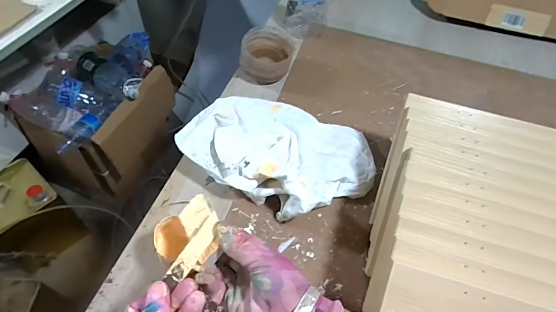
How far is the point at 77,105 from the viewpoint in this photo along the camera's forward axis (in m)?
1.172

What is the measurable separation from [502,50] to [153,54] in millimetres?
1572

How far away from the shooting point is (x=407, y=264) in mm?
336

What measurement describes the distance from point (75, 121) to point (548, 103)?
129.4 centimetres

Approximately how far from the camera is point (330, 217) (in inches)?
20.16

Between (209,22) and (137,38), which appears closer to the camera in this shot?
(137,38)

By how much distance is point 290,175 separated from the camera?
53.0 centimetres

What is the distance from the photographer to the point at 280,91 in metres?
0.683

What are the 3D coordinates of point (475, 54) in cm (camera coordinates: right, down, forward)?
(50.7, -26.1, 87.2)

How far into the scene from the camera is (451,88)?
2.340ft

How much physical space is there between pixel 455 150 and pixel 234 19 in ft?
4.399

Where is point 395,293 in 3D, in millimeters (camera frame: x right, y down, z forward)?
(116, 137, 337)

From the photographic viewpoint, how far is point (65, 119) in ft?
3.608

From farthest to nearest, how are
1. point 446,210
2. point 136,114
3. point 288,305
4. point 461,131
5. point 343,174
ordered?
1. point 136,114
2. point 343,174
3. point 461,131
4. point 446,210
5. point 288,305

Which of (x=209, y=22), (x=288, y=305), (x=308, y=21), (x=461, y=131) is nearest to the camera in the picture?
(x=288, y=305)

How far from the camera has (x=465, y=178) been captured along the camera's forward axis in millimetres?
412

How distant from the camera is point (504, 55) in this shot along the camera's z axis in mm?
864

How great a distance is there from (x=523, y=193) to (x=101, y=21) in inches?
62.56

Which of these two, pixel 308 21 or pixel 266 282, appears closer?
pixel 266 282

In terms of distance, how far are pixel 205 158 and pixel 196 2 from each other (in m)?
1.313

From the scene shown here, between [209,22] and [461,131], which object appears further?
[209,22]

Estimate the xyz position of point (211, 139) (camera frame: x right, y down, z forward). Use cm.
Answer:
(-11.1, -2.8, 56.2)

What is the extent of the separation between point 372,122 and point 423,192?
0.274 meters
